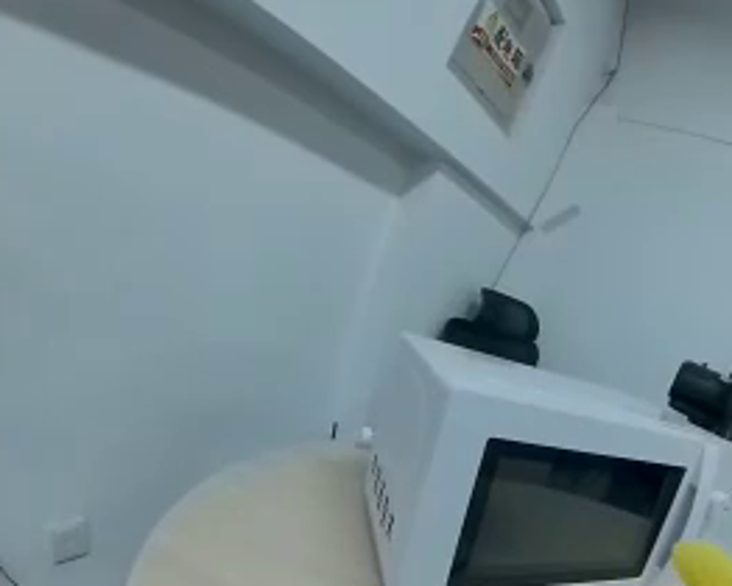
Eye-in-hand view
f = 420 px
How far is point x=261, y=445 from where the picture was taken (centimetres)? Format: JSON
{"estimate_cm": 129}
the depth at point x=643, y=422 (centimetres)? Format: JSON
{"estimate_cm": 37}
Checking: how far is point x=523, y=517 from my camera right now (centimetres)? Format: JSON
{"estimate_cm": 35}
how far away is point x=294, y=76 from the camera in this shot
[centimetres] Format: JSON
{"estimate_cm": 111}
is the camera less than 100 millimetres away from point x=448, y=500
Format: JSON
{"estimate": false}
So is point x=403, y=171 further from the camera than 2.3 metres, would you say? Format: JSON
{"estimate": false}
